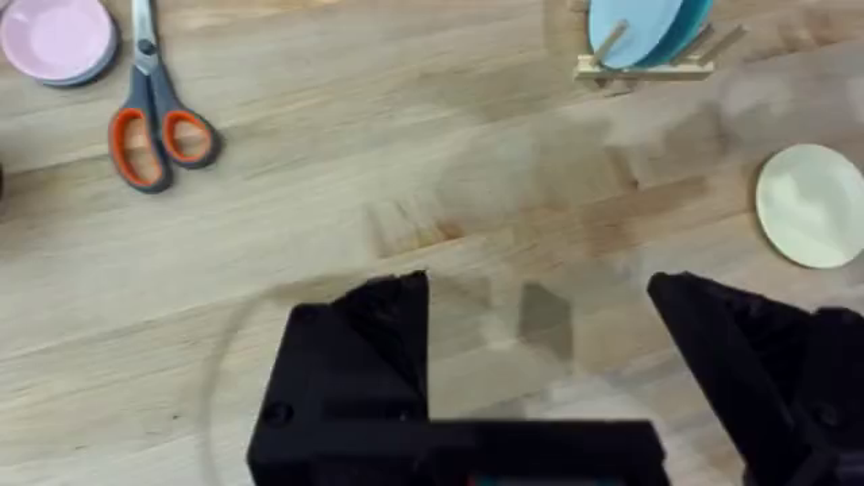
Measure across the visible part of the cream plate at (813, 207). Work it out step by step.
Real span ≈ 11.4 cm
Edge pixels: (808, 143), (808, 266)
Apparent span = 266 − 143 = 123 px
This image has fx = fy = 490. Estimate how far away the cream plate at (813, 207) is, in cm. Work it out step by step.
Distance from the camera = focal length × real span ÷ apparent span = 490 × 11.4 ÷ 123 = 45.4 cm
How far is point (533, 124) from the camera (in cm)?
43.4
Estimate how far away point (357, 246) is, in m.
0.401
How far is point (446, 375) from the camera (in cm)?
39.3
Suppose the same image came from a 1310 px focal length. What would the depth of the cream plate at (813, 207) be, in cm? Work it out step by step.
Distance from the camera = focal length × real span ÷ apparent span = 1310 × 11.4 ÷ 123 = 121.4 cm
